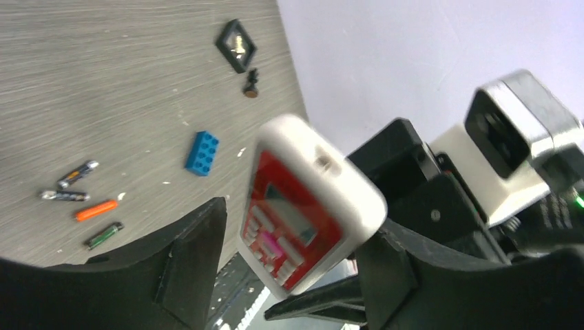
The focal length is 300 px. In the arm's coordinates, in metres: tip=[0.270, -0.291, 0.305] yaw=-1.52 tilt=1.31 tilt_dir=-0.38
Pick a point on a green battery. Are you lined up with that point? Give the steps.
Green battery: at (94, 242)
Going straight down, the gripper lands at: (49, 212)
Offset right in the picture: about 0.042 m
Offset up in the picture: about -0.031 m
Picture right, in the arm's axes = (cos(yaw), sin(yaw)) = (cos(-1.52), sin(-1.52)) = (0.051, -0.999)
Picture up, in the arm's axes = (-sin(yaw), cos(yaw)) = (0.999, 0.051)
Move = offset right * picture right + offset up * picture up = 0.042 * (0.051, -0.999) + (-0.031) * (0.999, 0.051) = (-0.029, -0.044) m
Goal = tip + move = (0.270, -0.291) + (-0.029, -0.044) = (0.241, -0.335) m
Distance to move = sqrt((-0.029)^2 + (-0.044)^2) = 0.053 m
Lined up (within 0.02 m)? 0.053 >= 0.02, so no
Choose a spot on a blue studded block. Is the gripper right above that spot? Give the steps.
Blue studded block: at (201, 157)
Going straight down, the gripper lands at: (49, 212)
Offset right in the picture: about 0.173 m
Offset up in the picture: about 0.088 m
Picture right, in the arm's axes = (cos(yaw), sin(yaw)) = (cos(-1.52), sin(-1.52)) = (0.051, -0.999)
Picture up, in the arm's axes = (-sin(yaw), cos(yaw)) = (0.999, 0.051)
Move = offset right * picture right + offset up * picture up = 0.173 * (0.051, -0.999) + 0.088 * (0.999, 0.051) = (0.097, -0.168) m
Goal = tip + move = (0.270, -0.291) + (0.097, -0.168) = (0.367, -0.459) m
Distance to move = sqrt(0.097^2 + (-0.168)^2) = 0.194 m
Lined up (within 0.02 m)? 0.194 >= 0.02, so no
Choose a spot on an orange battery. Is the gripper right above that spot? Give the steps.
Orange battery: at (108, 205)
Going straight down, the gripper lands at: (49, 212)
Offset right in the picture: about 0.053 m
Offset up in the picture: about 0.009 m
Picture right, in the arm's axes = (cos(yaw), sin(yaw)) = (cos(-1.52), sin(-1.52)) = (0.051, -0.999)
Picture up, in the arm's axes = (-sin(yaw), cos(yaw)) = (0.999, 0.051)
Move = offset right * picture right + offset up * picture up = 0.053 * (0.051, -0.999) + 0.009 * (0.999, 0.051) = (0.012, -0.052) m
Goal = tip + move = (0.270, -0.291) + (0.012, -0.052) = (0.282, -0.343) m
Distance to move = sqrt(0.012^2 + (-0.052)^2) = 0.053 m
Lined up (within 0.02 m)? 0.053 >= 0.02, so no
